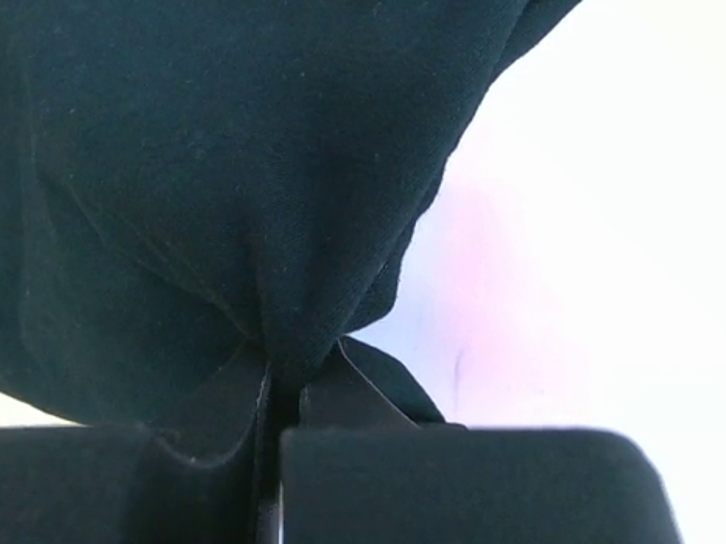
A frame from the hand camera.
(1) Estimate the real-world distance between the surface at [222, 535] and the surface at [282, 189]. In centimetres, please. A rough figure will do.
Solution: 9
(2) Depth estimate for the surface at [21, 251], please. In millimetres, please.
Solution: 223
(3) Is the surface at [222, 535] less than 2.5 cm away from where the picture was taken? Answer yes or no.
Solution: no
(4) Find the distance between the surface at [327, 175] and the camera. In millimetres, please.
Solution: 133
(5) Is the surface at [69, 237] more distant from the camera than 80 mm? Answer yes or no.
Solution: yes
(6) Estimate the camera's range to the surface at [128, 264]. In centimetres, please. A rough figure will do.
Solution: 16
